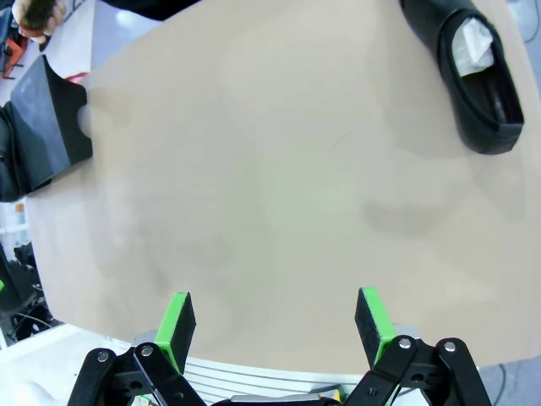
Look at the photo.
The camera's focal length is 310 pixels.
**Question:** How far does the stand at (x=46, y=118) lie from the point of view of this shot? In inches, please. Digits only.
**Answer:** 19.0

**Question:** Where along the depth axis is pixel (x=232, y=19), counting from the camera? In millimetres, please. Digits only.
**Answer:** 389

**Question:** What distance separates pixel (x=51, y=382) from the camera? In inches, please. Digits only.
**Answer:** 48.4

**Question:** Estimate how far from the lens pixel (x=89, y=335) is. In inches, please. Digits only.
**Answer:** 63.2

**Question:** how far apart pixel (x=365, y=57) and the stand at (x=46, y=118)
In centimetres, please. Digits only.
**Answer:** 58.4

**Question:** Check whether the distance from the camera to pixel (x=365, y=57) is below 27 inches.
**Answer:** yes

